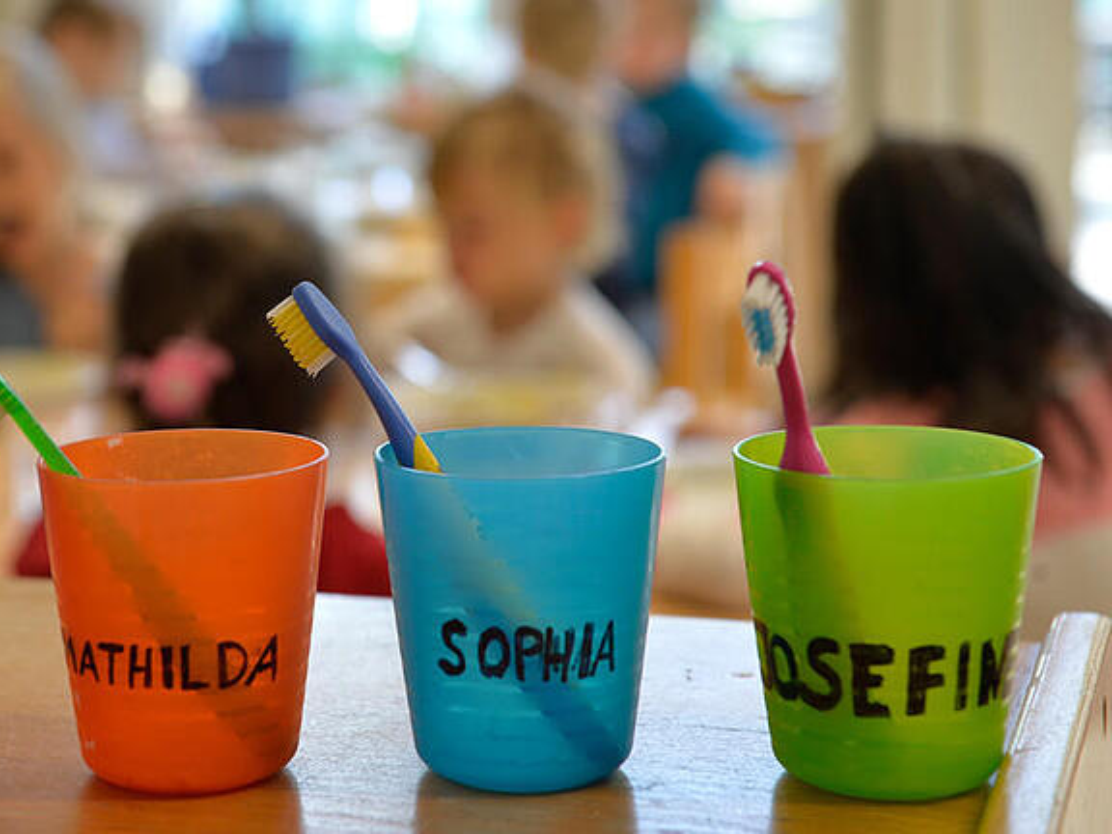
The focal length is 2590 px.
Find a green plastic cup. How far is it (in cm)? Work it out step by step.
Location: (889, 605)
Edges: (885, 798), (892, 427)
Apparent span = √((892 − 885)² + (798 − 427)²) = 371 px
Actual span ≈ 9.8 cm
Distance = focal length × actual span ÷ apparent span = 2590 × 9.8 ÷ 371 = 68.4 cm
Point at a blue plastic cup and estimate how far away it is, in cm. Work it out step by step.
Location: (524, 599)
Edges: (516, 792), (528, 429)
Apparent span = √((528 − 516)² + (792 − 429)²) = 363 px
Actual span ≈ 9.8 cm
Distance = focal length × actual span ÷ apparent span = 2590 × 9.8 ÷ 363 = 69.9 cm
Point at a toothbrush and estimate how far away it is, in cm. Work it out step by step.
Location: (470, 549)
Edges: (296, 286), (605, 761)
Apparent span = √((605 − 296)² + (761 − 286)²) = 567 px
Actual span ≈ 15.3 cm
Distance = focal length × actual span ÷ apparent span = 2590 × 15.3 ÷ 567 = 69.9 cm
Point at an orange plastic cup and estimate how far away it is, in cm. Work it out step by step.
Location: (186, 603)
Edges: (182, 792), (190, 429)
Apparent span = √((190 − 182)² + (792 − 429)²) = 363 px
Actual span ≈ 9.9 cm
Distance = focal length × actual span ÷ apparent span = 2590 × 9.9 ÷ 363 = 70.6 cm
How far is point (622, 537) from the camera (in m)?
0.693
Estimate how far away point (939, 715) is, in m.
0.687
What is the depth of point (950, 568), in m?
0.679
